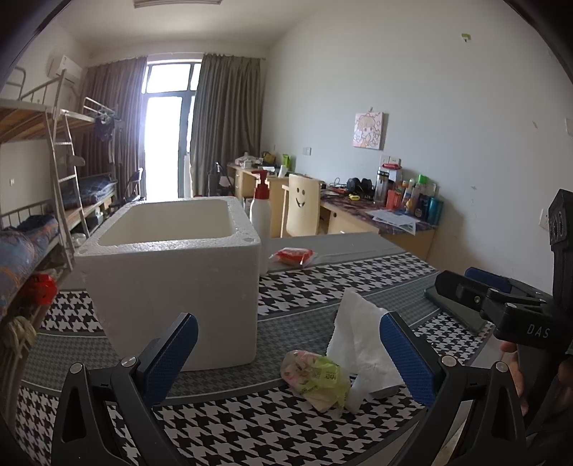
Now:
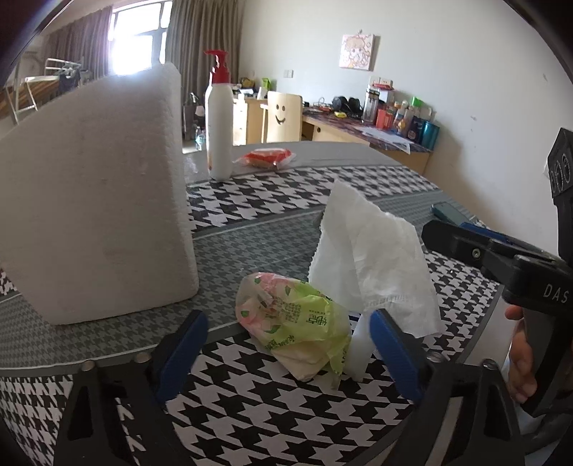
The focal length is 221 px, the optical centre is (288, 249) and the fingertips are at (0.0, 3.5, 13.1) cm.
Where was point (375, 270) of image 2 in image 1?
[366, 348]
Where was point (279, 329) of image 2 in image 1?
[308, 382]
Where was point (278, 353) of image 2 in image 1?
[306, 396]
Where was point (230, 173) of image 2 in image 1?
[267, 270]
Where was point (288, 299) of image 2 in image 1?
[314, 365]
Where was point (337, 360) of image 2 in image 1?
[341, 399]
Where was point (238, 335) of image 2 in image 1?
[281, 386]
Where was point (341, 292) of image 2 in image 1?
[345, 361]
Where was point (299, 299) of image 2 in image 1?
[320, 365]
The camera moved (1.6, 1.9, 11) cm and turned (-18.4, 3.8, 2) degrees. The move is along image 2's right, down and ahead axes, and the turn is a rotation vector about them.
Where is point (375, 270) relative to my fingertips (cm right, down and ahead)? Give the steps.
Match in image 1: (366, 348)
Lens distortion: too large to triangulate
Depth ~ 14.9 cm
Right of the camera ~ 6.2 cm
Down from the camera ~ 1.5 cm
Offset = (right, down, depth) - fingertips = (6.2, 1.5, 14.9) - (0.0, 3.5, 13.1) = (6.2, -2.0, 1.8) cm
Would the fingertips close on that exact spot? no
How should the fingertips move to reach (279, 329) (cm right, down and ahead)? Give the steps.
Match in image 1: (308, 382)
Lens distortion: too large to triangulate
Depth ~ 13.0 cm
Right of the camera ~ -0.5 cm
Down from the camera ~ 4.9 cm
Offset = (right, down, depth) - fingertips = (-0.5, 4.9, 13.0) - (0.0, 3.5, 13.1) = (-0.5, 1.4, -0.1) cm
Would the fingertips close on that exact spot? maybe
